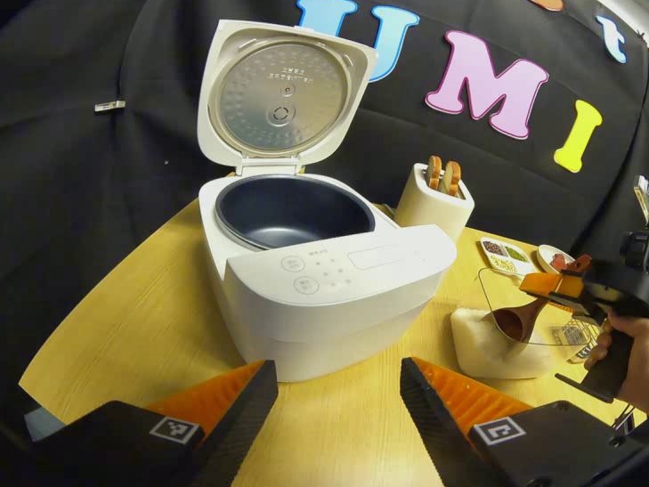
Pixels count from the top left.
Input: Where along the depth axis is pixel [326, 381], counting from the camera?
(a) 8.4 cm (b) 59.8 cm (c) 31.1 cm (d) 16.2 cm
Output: c
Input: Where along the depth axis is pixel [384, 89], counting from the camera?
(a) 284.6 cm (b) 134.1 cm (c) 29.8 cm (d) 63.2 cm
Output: d
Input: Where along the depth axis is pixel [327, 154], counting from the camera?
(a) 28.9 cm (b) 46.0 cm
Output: b
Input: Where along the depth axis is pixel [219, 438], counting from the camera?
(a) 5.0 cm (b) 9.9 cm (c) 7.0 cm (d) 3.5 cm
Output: c
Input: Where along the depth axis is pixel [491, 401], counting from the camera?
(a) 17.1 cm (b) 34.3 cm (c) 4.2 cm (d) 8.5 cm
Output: d
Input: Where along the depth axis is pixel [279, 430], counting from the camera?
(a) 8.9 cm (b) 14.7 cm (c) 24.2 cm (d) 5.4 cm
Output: c
